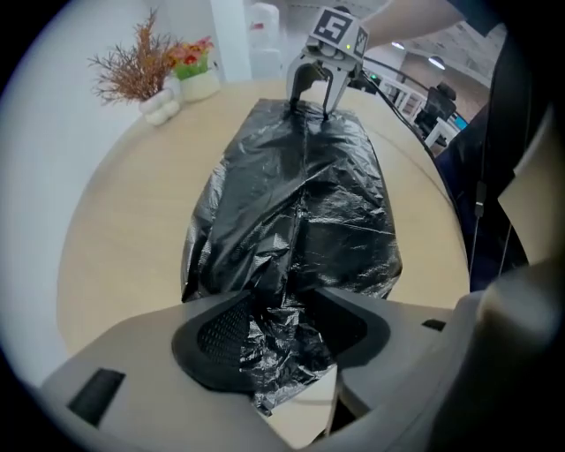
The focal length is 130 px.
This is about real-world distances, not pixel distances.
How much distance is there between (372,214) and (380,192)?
0.104 ft

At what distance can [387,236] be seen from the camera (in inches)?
4.38

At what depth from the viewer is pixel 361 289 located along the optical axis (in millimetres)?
97

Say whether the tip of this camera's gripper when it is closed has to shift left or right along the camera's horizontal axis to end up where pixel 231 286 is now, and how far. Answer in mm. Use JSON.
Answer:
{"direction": "left", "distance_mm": 46}

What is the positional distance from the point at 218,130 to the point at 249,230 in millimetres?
213

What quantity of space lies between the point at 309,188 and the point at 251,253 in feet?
0.259

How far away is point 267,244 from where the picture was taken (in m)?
0.105

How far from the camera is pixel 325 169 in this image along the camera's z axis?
12.9cm

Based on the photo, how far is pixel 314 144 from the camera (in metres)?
0.141

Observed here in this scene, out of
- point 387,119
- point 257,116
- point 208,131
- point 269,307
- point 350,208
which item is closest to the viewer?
point 269,307

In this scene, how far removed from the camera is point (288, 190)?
12.0cm

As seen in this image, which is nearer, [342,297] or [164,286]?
[342,297]

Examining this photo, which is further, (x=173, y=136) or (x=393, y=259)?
(x=173, y=136)

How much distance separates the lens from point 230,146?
14.5cm

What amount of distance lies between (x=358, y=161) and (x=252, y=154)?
12.4cm

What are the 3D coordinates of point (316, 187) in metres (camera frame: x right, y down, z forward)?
(0.035, -0.036, 0.123)

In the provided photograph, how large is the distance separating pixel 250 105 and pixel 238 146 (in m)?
0.196

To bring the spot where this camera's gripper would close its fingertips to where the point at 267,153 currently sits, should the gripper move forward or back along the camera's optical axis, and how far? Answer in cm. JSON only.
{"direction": "forward", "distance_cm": 2.5}

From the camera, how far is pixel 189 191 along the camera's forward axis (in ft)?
0.488

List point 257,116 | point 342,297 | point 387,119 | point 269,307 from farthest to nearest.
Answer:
point 387,119 → point 257,116 → point 269,307 → point 342,297

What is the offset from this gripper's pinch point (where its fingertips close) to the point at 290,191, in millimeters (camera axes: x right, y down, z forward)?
(2, -84, 10)

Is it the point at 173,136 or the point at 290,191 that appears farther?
the point at 173,136

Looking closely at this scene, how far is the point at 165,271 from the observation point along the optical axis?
0.113 meters

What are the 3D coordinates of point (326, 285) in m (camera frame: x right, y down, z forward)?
(0.037, 0.049, 0.098)

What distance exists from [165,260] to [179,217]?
0.052 metres

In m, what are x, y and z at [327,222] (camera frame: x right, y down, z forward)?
(0.042, -0.002, 0.114)

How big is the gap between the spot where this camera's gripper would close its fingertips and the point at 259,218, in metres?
0.064
